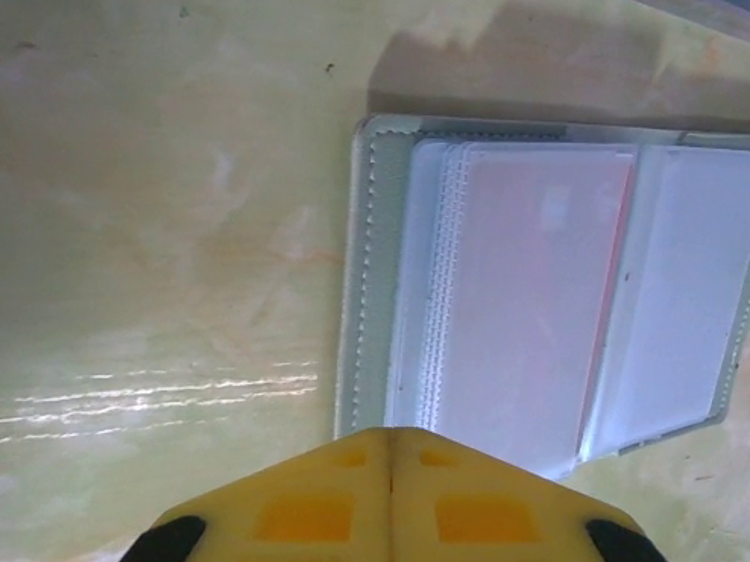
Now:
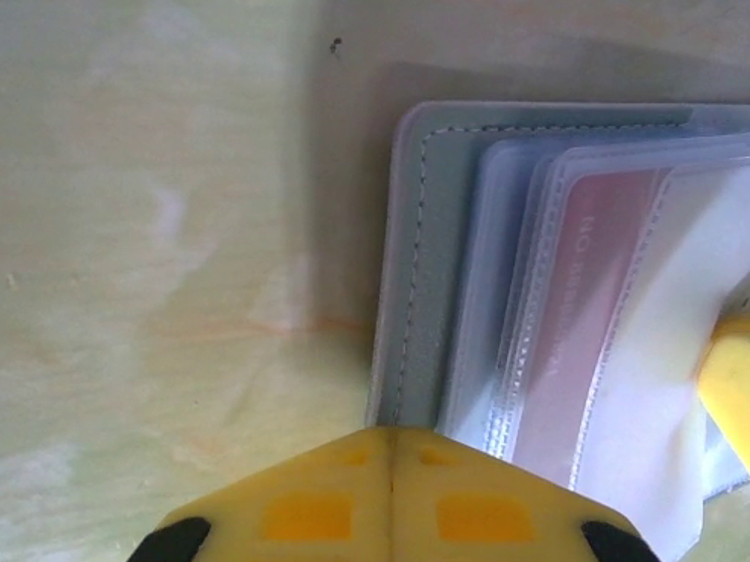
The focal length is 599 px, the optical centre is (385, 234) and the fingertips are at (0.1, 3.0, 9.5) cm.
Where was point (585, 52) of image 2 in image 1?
[495, 80]
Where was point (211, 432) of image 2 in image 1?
[240, 330]
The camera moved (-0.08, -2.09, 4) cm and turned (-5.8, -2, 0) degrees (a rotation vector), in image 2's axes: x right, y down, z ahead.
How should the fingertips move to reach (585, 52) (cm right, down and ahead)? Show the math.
Match in image 1: (495, 80)
Lens distortion: small
Without the rotation = (495, 80) rotated by (5.8, 2, 0) degrees = (521, 12)
Shift in x = 521 − 585 = -64 px
Pixels from centre = 521 − 385 = 136 px
Depth = (focal length × move right − pixels from centre × move ahead) / shift = (599 × (-0.08) − 136 × 4) / (-64) = (-47.92 − 544) / (-64) = -591.92 / (-64) = 9.2 cm
Right of the camera = (x − centre x) × depth / focal length = (585 − 385) × 9.2 / 599 = 3.1 cm
Down from the camera = (y − centre y) × depth / focal length = (52 − 234) × 9.2 / 599 = -2.8 cm
Offset = (right, down, depth) − fingertips = (3.1, -2.8, 9.2) − (0.1, 3.0, 9.5) = (3.0, -5.8, -0.3) cm
Would the fingertips close on that exact spot? no
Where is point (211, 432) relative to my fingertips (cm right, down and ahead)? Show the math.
Match in image 1: (240, 330)
Lens distortion: small
Without the rotation = (240, 330) rotated by (5.8, 2, 0) degrees = (263, 268)
Shift in y = 268 − 432 = -164 px
Pixels from centre = 268 − 234 = 34 px
Depth = (focal length × move down − pixels from centre × move ahead) / shift = (599 × (-2.09) − 34 × 4) / (-164) = (-1251.91 − 136) / (-164) = -1387.91 / (-164) = 8.5 cm
Right of the camera = (x − centre x) × depth / focal length = (211 − 385) × 8.5 / 599 = -2.5 cm
Down from the camera = (y − centre y) × depth / focal length = (432 − 234) × 8.5 / 599 = 2.8 cm
Offset = (right, down, depth) − fingertips = (-2.5, 2.8, 8.5) − (0.1, 3.0, 9.5) = (-2.6, -0.2, -1.0) cm
Would the fingertips close on that exact spot? maybe
